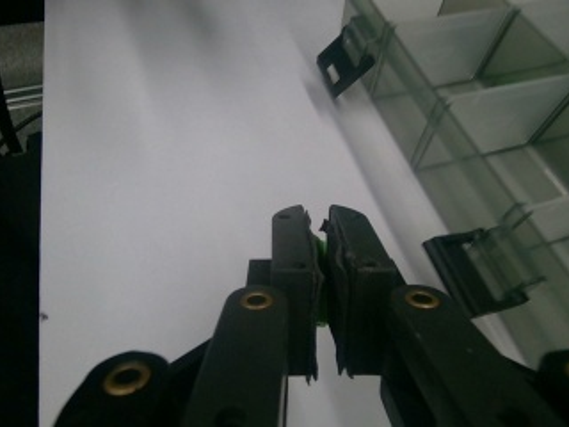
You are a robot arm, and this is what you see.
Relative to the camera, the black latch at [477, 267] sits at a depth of 12.2 cm.
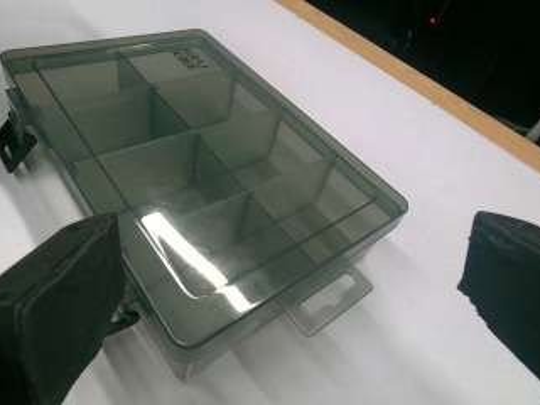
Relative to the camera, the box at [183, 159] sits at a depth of 19.9 cm.
